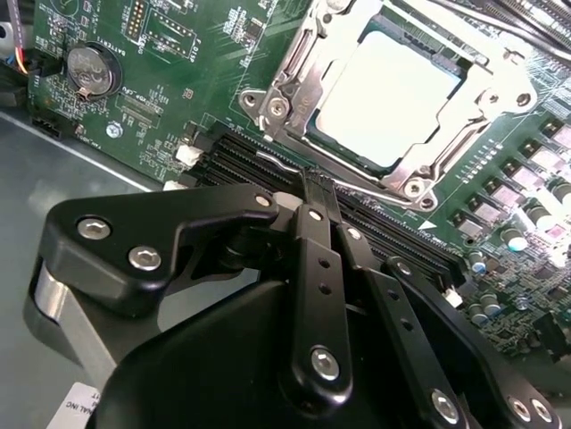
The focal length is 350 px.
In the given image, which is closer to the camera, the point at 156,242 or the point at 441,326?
the point at 156,242

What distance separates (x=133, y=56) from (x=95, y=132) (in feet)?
0.150

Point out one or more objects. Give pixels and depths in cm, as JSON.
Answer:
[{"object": "coin battery", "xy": [86, 69], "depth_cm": 15.0}, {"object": "cpu cover", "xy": [291, 85], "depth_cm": 14.2}]

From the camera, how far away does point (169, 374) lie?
0.057 m

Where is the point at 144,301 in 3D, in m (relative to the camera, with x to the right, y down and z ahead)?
(-0.028, 0.018, 0.070)

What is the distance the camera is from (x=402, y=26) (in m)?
0.126

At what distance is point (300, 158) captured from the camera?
0.162 m

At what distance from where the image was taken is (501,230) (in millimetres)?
168

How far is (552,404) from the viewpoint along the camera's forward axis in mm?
168

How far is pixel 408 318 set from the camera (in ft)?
0.292

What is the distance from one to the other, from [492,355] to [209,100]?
0.139m

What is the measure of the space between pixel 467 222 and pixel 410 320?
91mm

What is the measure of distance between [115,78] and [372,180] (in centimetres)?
12.2

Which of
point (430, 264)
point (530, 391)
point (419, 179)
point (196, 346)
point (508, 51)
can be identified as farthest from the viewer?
point (430, 264)

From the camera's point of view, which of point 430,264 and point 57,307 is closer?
point 57,307

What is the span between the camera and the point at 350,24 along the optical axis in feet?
0.412

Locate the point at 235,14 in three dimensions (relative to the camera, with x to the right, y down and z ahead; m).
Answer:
(-0.019, -0.076, 0.135)

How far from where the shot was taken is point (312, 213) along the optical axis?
125 millimetres
